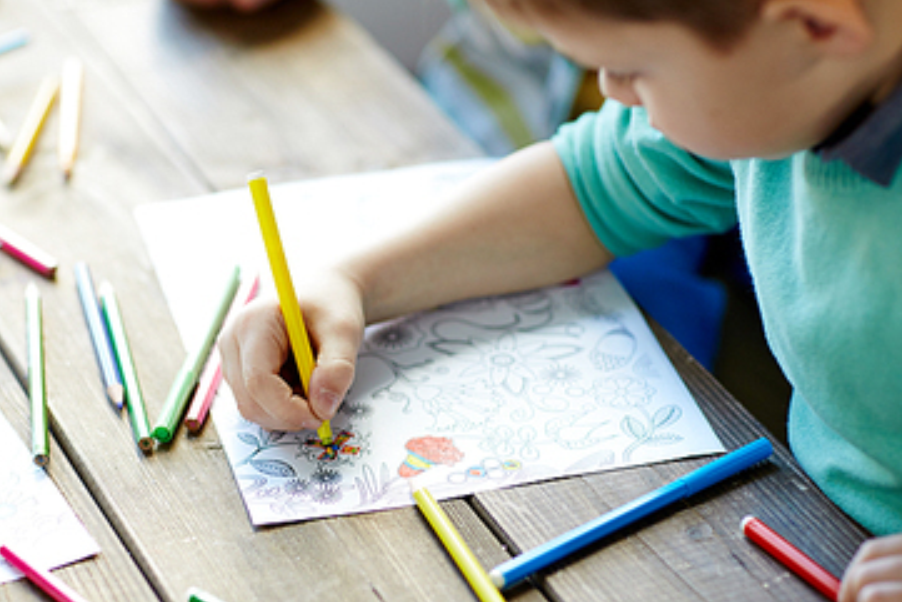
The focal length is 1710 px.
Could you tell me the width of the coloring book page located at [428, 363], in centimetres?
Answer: Probably around 19.4 centimeters.
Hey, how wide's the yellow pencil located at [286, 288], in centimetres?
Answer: About 0.8 centimeters, judging by the image.
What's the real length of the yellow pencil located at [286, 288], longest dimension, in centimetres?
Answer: 14.3 centimeters end to end.
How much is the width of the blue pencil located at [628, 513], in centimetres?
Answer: Somewhere near 0.9 centimeters.
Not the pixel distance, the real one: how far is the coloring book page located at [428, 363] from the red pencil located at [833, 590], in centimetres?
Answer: I'd say 26.3 centimeters.
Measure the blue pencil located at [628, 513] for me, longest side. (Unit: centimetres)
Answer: Somewhere around 14.9 centimeters.
